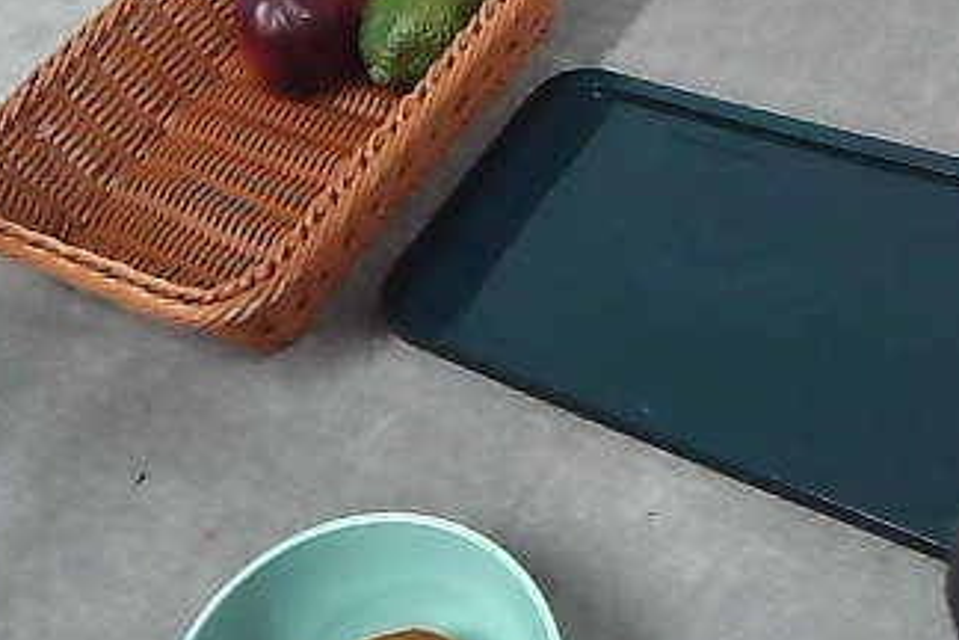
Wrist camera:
(1) Along the approach axis, how far is the bowl at x=347, y=582 ahead of the jaws? Roughly is fine.
Solution: Around 26 centimeters.
(2) Need to know: does aligning with the bowl at x=347, y=582 require a leftward move of the jaws? Reply YES or NO.
Solution: YES.
(3) left/right distance from the fingertips to the dark tray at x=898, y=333
Roughly is fine.
Solution: Right 16 centimeters.
(4) wrist camera vertical offset from the tool axis to the bowl at x=347, y=582
Roughly is fine.
Solution: Down 19 centimeters.
(5) Would the hand remain short of the dark tray following a 46 centimeters forward move along its axis? Reply YES or NO.
Solution: NO.
